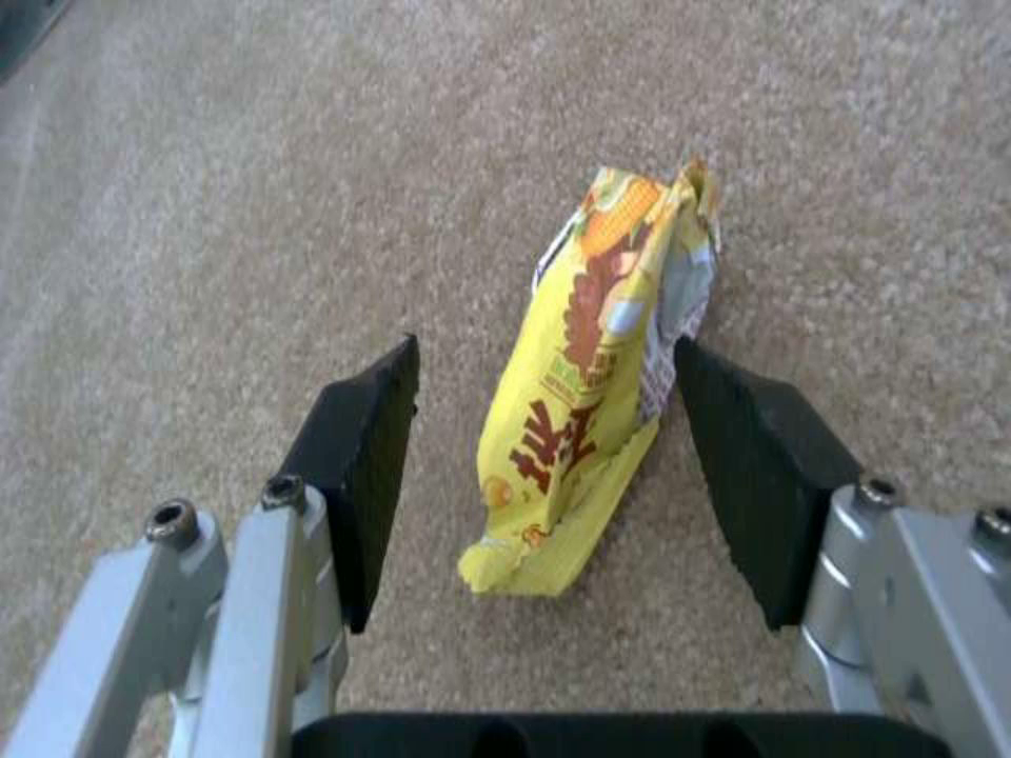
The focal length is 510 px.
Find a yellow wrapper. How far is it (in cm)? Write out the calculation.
Position in the image: (546, 506)
Opposite edges: (513, 351), (666, 402)
Apparent size = √((666 − 513)² + (402 − 351)²) = 161 px
Physical size ≈ 4.8 cm
Distance = focal length × physical size / apparent size = 510 × 4.8 / 161 = 15.2 cm
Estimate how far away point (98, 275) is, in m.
0.36
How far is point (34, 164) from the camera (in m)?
0.50
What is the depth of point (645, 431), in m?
0.14
